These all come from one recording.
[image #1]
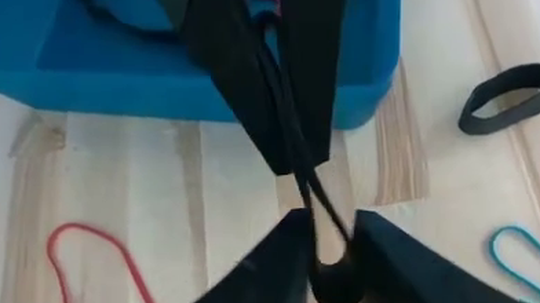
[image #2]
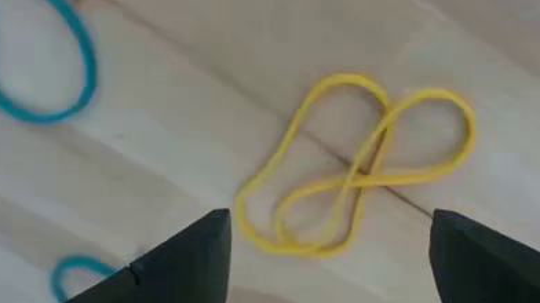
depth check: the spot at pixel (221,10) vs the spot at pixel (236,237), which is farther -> It would be the spot at pixel (236,237).
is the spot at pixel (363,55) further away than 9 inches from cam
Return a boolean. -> false
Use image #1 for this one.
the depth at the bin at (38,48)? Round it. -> Roughly 13 inches from the viewpoint.
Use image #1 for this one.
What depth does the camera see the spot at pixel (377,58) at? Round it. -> The spot at pixel (377,58) sits about 11 inches away.
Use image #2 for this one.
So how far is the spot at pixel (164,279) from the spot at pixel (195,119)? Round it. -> Straight line: 3 inches.
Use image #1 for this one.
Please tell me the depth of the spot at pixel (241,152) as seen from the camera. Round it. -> 11 inches.
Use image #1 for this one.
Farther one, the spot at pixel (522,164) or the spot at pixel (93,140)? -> The spot at pixel (93,140), it's more distant.
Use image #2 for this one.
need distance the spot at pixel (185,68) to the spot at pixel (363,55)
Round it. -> Somewhere around 2 inches.
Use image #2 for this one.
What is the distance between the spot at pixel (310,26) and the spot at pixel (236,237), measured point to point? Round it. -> About 3 inches apart.
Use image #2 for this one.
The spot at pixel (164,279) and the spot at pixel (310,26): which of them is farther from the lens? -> The spot at pixel (310,26) is the farther one.
